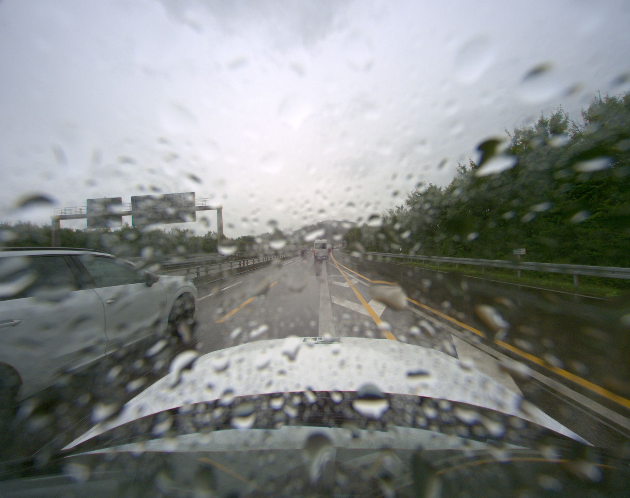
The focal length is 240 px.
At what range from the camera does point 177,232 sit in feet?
203

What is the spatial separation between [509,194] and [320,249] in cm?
1935

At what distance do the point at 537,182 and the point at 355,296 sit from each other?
1295 cm

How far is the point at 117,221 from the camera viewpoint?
33.7 metres

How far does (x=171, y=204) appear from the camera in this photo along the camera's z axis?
33.6m

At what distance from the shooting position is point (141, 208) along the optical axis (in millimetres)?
33422

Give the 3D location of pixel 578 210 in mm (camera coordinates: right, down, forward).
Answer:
(12353, -1754, 11239)

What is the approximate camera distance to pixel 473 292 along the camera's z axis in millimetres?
17327

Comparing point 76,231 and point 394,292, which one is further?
point 76,231

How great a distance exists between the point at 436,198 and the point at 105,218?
4321 centimetres

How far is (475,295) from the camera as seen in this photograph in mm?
16897

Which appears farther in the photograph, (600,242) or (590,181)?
(590,181)

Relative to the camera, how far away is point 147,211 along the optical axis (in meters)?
32.4

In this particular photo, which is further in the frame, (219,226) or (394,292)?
(219,226)

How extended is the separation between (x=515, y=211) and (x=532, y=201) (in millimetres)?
1048

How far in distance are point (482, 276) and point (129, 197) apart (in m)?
42.3

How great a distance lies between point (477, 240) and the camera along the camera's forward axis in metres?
17.2

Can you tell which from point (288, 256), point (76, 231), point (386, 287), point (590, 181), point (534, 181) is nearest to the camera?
point (386, 287)

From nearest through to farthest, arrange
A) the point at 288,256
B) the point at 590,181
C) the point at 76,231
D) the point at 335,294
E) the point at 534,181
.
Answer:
1. the point at 335,294
2. the point at 590,181
3. the point at 534,181
4. the point at 288,256
5. the point at 76,231

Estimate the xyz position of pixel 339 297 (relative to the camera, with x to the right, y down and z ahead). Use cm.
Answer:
(63, 152, 729)

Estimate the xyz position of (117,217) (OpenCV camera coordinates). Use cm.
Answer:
(-2880, -422, 3361)

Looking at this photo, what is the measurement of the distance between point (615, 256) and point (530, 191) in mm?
5064

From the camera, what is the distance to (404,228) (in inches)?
1159
